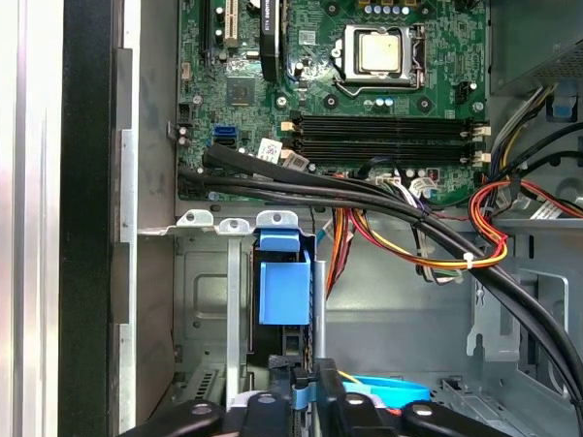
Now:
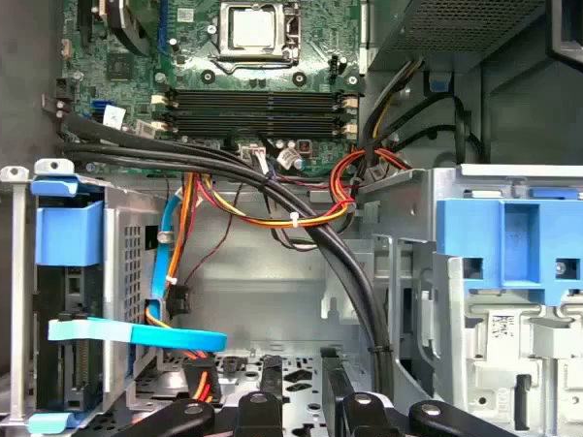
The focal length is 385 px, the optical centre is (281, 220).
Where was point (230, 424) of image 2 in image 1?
on the gripper
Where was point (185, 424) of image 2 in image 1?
on the gripper
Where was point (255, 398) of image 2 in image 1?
on the gripper
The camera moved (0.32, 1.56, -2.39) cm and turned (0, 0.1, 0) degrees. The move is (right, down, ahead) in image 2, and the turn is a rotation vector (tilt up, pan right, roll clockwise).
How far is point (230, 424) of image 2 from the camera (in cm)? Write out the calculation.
In image 1: it moves with the camera, so can't triangulate
Estimated depth ≈ 9.8 cm
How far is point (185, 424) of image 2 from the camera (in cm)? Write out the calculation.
In image 1: it moves with the camera, so can't triangulate
Estimated depth ≈ 9.2 cm
